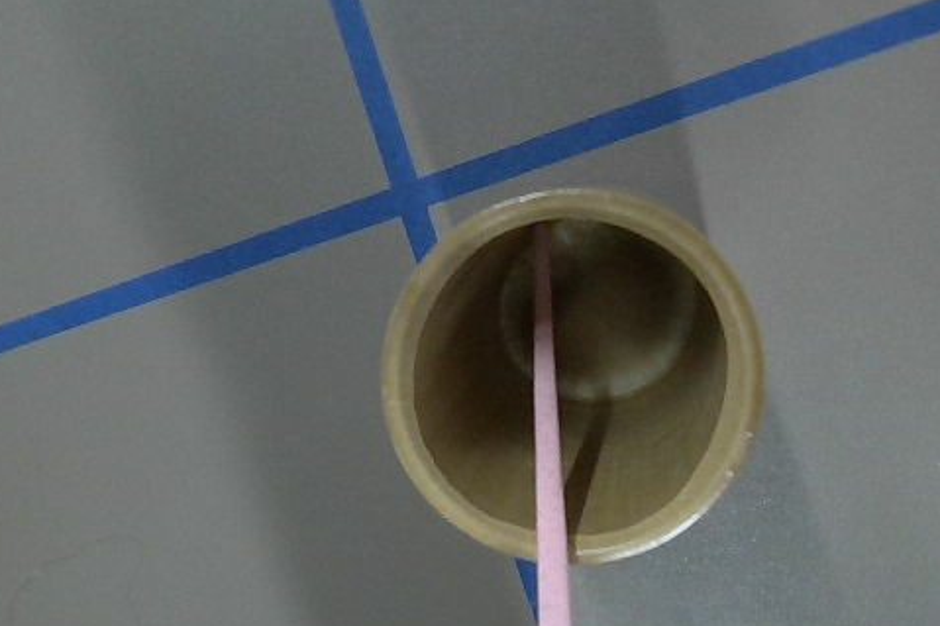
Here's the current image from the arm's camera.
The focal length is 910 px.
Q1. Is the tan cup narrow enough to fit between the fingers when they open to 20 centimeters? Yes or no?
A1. Yes

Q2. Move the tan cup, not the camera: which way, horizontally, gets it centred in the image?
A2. Left

